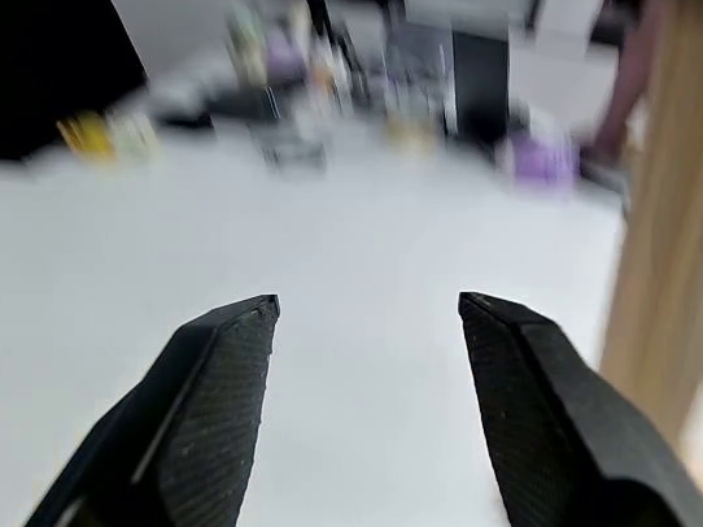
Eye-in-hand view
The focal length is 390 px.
### Need depth of pixel (667, 400) from the camera. Answer in centimetres.
Looks like 13.6 cm.

### quick q: pixel (149, 403) under 13 cm from the cam? Reply YES or NO.
YES.

### Is it more than 100 cm from the camera to pixel (311, 160)? Reply YES or NO.
NO.

### How far is pixel (484, 409) away from pixel (667, 400)? Answer in centimetres.
Approximately 9.7 cm.

### Looking at this photo, what's the depth of pixel (484, 409)? Answer in centimetres.
I'd say 8.7 cm.

